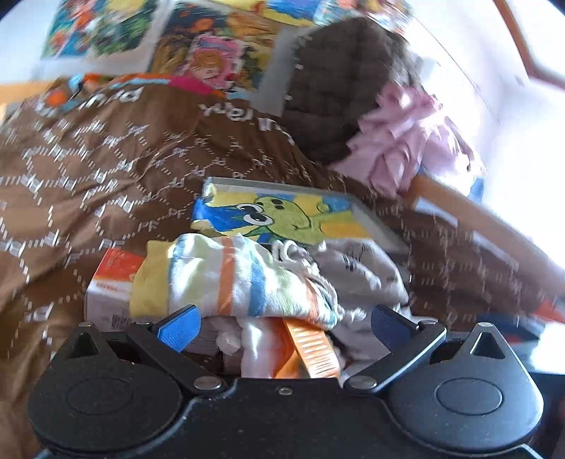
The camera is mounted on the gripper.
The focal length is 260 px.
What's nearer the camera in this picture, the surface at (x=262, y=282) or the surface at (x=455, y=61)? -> surface at (x=262, y=282)
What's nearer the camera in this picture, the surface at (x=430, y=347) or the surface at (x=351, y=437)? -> surface at (x=351, y=437)
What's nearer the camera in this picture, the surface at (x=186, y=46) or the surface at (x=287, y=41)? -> surface at (x=186, y=46)
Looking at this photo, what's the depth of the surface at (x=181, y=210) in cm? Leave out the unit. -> 44.8
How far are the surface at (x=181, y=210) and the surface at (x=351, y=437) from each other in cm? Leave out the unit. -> 46.3
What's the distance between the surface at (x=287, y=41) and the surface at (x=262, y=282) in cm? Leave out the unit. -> 131.2
